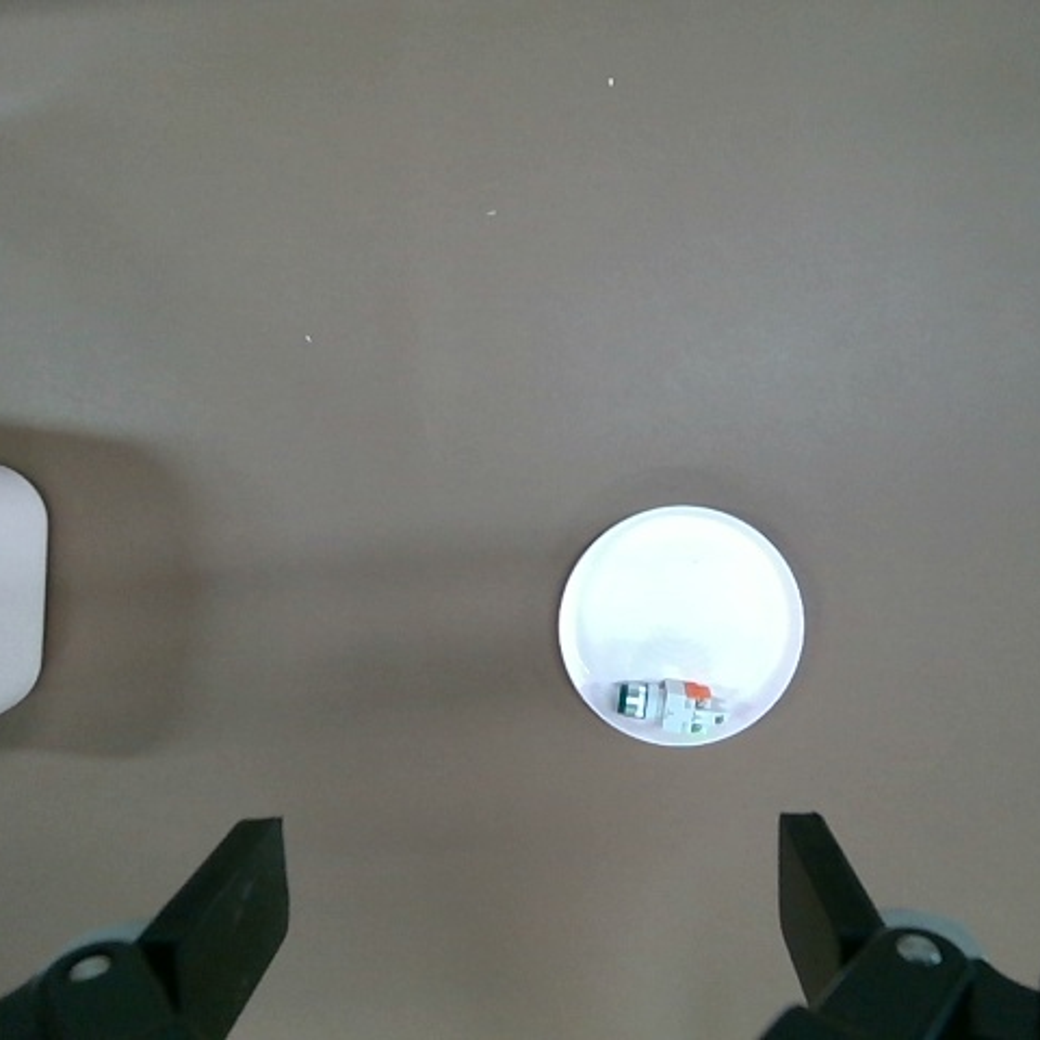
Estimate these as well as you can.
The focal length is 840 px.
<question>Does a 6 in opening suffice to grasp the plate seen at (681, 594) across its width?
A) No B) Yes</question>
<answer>A</answer>
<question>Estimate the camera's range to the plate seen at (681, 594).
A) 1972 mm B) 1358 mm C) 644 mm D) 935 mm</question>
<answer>C</answer>
